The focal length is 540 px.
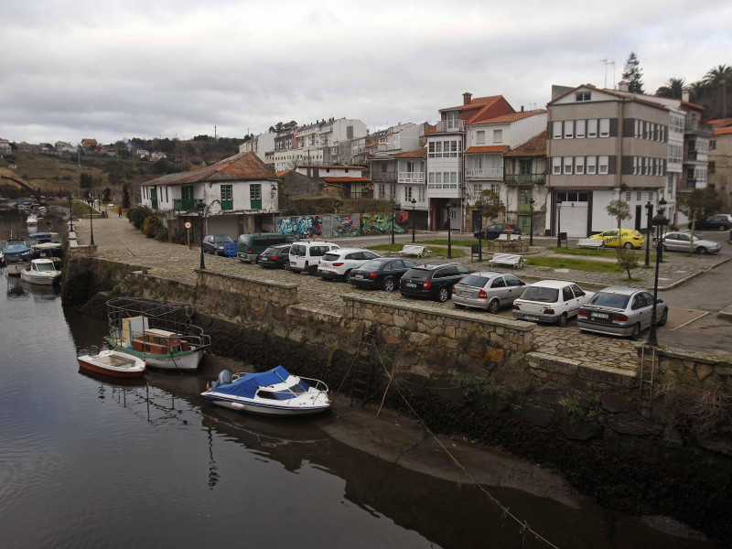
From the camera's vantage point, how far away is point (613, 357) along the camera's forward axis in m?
14.0

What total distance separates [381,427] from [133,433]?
26.1 feet

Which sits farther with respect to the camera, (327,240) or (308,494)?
(327,240)

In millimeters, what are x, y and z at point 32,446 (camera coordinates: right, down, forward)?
(-9973, 5162, 16609)

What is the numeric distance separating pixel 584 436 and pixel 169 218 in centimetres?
4258

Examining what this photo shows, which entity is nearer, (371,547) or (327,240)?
(371,547)

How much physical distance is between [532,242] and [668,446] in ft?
111

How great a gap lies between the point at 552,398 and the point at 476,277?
7097 millimetres

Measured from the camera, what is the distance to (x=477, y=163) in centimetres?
5419

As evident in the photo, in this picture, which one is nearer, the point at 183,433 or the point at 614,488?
the point at 614,488

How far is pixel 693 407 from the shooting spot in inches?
457

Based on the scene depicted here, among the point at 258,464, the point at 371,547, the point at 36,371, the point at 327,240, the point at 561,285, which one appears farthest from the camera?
the point at 327,240

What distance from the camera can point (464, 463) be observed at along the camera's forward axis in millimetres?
13805

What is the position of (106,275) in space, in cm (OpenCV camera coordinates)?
(-1648, 9, 3514)

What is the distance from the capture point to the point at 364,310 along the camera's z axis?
1862 cm

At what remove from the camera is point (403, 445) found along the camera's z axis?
15.0m

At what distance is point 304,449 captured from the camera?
15561mm

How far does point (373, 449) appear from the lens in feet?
49.3

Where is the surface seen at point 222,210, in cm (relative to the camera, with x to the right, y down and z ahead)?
(-1190, -529, 4570)

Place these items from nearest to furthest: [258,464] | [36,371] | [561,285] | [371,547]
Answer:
[371,547]
[258,464]
[561,285]
[36,371]

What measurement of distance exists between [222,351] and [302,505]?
38.3 feet

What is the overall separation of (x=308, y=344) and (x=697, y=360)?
42.0ft

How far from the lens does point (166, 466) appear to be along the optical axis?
1529 cm
